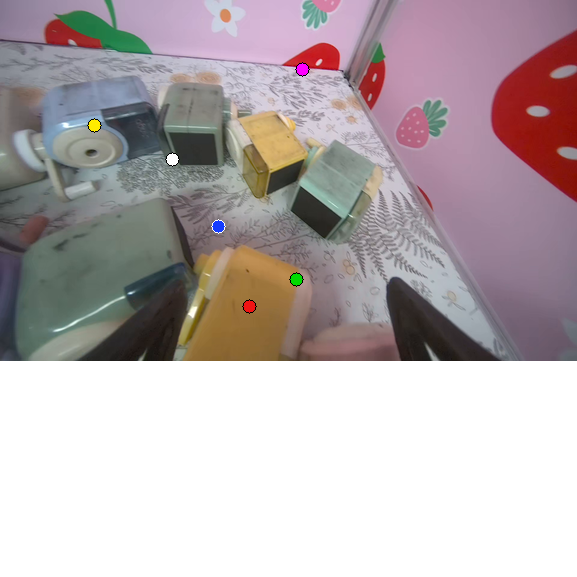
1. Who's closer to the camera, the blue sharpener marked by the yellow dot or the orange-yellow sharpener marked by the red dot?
Should be the orange-yellow sharpener.
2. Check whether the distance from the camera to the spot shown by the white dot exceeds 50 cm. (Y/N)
N
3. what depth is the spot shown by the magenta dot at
It's roughly 41.5 cm from the lens.
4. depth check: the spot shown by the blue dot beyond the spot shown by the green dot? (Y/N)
Y
